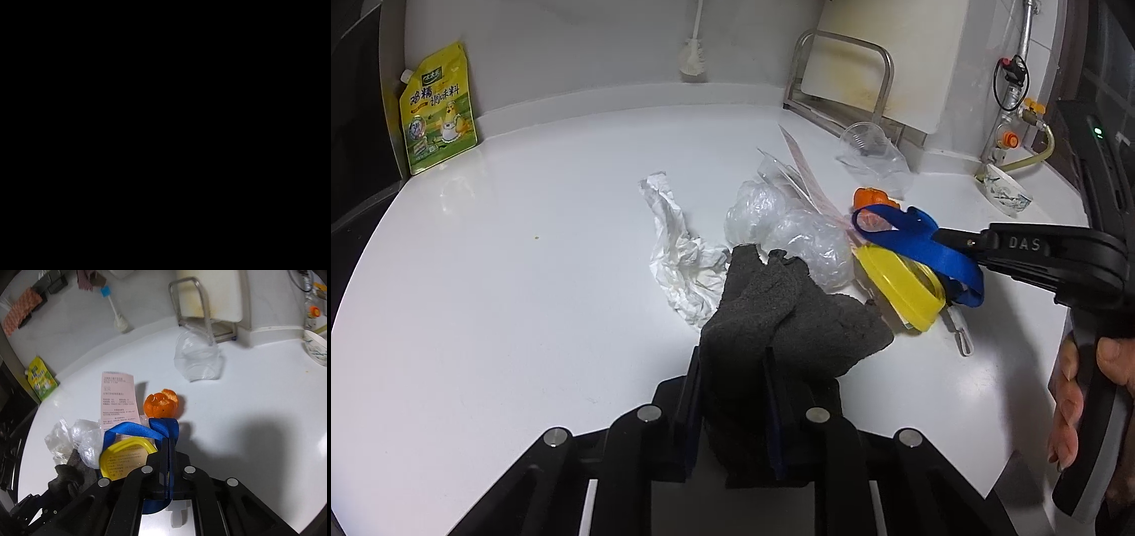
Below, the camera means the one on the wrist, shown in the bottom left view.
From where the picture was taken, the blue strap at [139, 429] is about 13.4 centimetres away.
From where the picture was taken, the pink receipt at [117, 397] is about 18.8 centimetres away.
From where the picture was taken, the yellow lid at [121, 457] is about 13.6 centimetres away.
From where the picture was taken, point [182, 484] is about 6.8 centimetres away.
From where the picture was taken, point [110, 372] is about 19.6 centimetres away.
